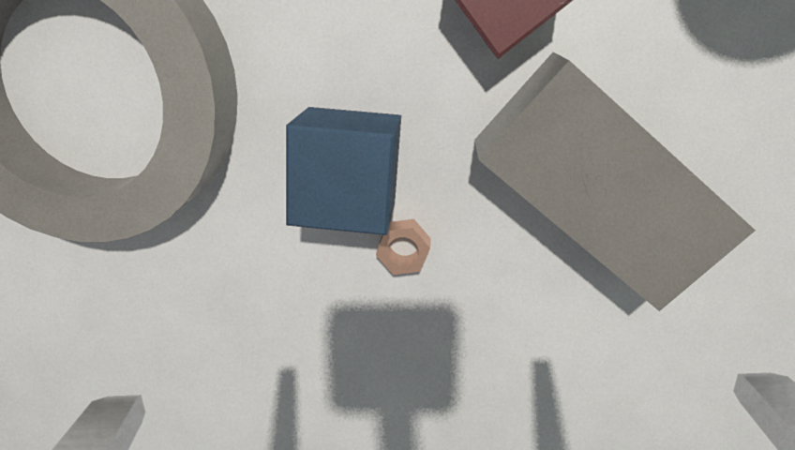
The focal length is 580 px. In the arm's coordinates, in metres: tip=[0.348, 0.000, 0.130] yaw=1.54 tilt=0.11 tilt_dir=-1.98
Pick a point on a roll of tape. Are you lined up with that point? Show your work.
Roll of tape: at (180, 151)
Where the gripper would land: (444, 150)
Gap right in the picture ≈ -0.094 m
Gap up in the picture ≈ 0.006 m
Picture right, in the arm's axes = (cos(yaw), sin(yaw)) = (cos(1.54), sin(1.54)) = (0.031, 1.000)
Picture up, in the arm's axes = (-sin(yaw), cos(yaw)) = (-1.000, 0.031)
Move = gap right · picture right + gap up · picture up = -0.094 · (0.031, 1.000) + 0.006 · (-1.000, 0.031) = (-0.009, -0.094) m
New position = tip + move = (0.348, 0.000) + (-0.009, -0.094) = (0.339, -0.094) m
Length of the move = √((-0.009)² + (-0.094)²) = 0.094 m
Lined up (within 0.02 m)? 0.094 ≥ 0.02, so no
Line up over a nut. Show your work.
Nut: at (403, 261)
Where the gripper would land: (444, 150)
Gap right in the picture ≈ -0.016 m
Gap up in the picture ≈ -0.046 m
Picture right, in the arm's axes = (cos(yaw), sin(yaw)) = (cos(1.54), sin(1.54)) = (0.031, 1.000)
Picture up, in the arm's axes = (-sin(yaw), cos(yaw)) = (-1.000, 0.031)
Move = gap right · picture right + gap up · picture up = -0.016 · (0.031, 1.000) + (-0.046) · (-1.000, 0.031) = (0.046, -0.017) m
New position = tip + move = (0.348, 0.000) + (0.046, -0.017) = (0.394, -0.017) m
Length of the move = √(0.046² + (-0.017)²) = 0.049 m
Lined up before moving (within 0.02 m)? 0.049 ≥ 0.02, so no
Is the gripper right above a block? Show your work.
Block: at (341, 170)
Where the gripper would land: (444, 150)
Gap right in the picture ≈ -0.034 m
Gap up in the picture ≈ 0.002 m
Picture right, in the arm's axes = (cos(yaw), sin(yaw)) = (cos(1.54), sin(1.54)) = (0.031, 1.000)
Picture up, in the arm's axes = (-sin(yaw), cos(yaw)) = (-1.000, 0.031)
Move = gap right · picture right + gap up · picture up = -0.034 · (0.031, 1.000) + 0.002 · (-1.000, 0.031) = (-0.003, -0.034) m
New position = tip + move = (0.348, 0.000) + (-0.003, -0.034) = (0.345, -0.034) m
Length of the move = √((-0.003)² + (-0.034)²) = 0.034 m
Lined up (within 0.02 m)? 0.034 ≥ 0.02, so no
